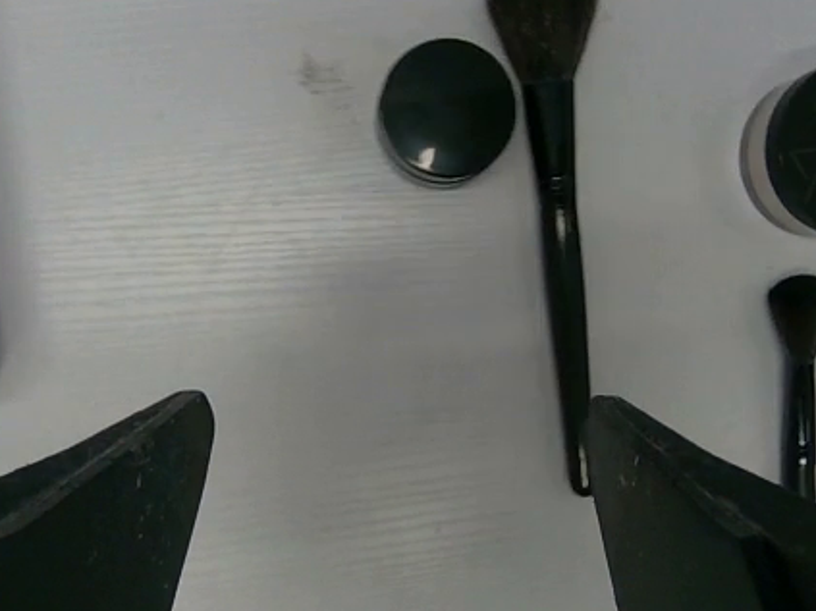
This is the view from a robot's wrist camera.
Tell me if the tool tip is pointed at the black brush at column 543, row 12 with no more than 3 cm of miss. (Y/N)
N
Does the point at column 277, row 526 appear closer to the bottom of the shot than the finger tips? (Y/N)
Y
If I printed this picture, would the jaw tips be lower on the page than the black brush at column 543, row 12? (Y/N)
Y
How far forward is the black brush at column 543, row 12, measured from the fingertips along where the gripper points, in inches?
7
